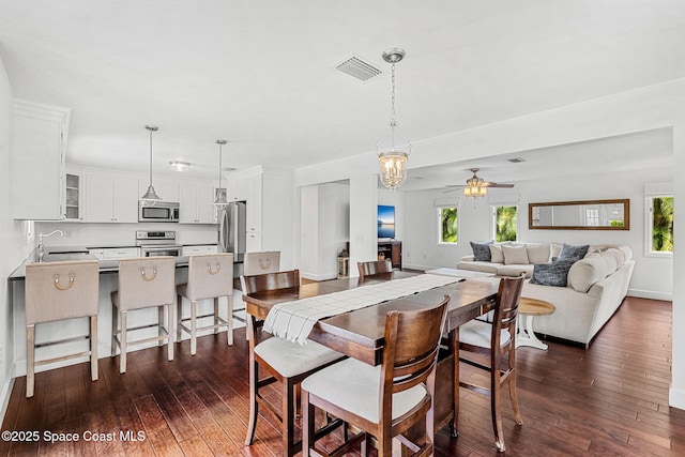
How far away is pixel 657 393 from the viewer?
256 cm

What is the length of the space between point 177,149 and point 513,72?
13.5 ft

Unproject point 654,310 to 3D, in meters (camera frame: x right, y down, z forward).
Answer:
(4.72, 1.25, 5.01)

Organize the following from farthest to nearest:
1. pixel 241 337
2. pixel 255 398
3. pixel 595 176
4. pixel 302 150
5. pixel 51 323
pixel 595 176 > pixel 302 150 > pixel 241 337 > pixel 51 323 > pixel 255 398

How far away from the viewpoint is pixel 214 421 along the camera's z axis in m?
2.20

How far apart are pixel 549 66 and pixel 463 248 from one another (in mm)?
6531

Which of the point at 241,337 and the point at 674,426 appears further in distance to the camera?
the point at 241,337

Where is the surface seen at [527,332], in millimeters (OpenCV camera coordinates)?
(2033, 1143, 3645)

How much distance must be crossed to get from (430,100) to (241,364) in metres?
2.91

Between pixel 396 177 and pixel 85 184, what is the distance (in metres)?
5.98

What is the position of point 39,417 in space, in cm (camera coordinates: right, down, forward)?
(-203, 127, 222)

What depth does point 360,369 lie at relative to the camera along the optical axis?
62.7 inches

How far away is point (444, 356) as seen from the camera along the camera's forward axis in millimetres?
2002

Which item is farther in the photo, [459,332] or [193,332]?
[193,332]

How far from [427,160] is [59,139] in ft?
12.2

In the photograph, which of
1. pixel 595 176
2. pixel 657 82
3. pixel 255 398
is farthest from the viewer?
pixel 595 176

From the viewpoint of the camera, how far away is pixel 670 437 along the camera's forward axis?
2.04 metres

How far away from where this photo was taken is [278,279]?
2240 millimetres

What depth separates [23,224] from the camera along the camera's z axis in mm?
3455

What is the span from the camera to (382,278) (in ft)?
8.95

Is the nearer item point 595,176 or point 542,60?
point 542,60

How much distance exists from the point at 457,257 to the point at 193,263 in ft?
22.2

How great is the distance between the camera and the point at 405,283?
250 centimetres
